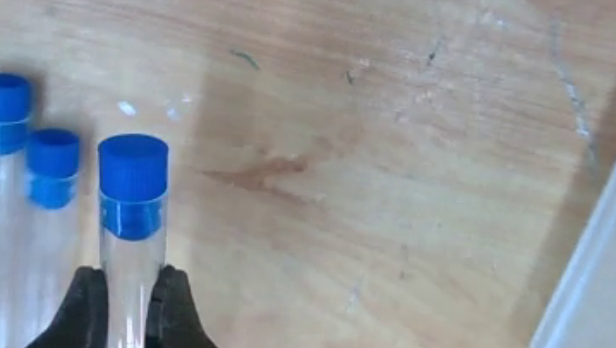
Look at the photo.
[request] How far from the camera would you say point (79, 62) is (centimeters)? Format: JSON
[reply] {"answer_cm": 16.7}
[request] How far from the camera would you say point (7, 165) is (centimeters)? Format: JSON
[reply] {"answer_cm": 16.9}
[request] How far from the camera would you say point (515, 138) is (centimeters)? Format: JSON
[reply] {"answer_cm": 17.6}
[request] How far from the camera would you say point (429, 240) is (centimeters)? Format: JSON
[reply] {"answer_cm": 18.5}
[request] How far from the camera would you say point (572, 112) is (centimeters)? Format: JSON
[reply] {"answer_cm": 17.5}
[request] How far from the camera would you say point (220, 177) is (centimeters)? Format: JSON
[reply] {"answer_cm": 17.8}
